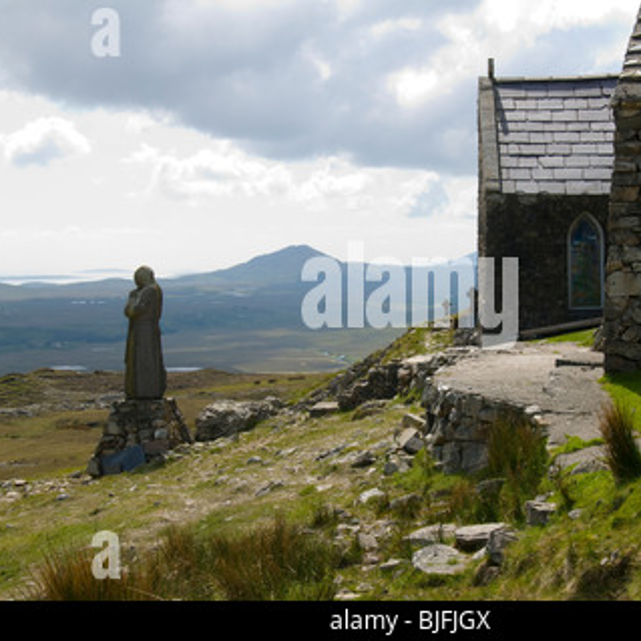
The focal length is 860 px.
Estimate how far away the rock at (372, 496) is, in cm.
1063.3
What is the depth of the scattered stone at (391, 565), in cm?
791.8
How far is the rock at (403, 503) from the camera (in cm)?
985.5
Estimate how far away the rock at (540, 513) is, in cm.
780.5
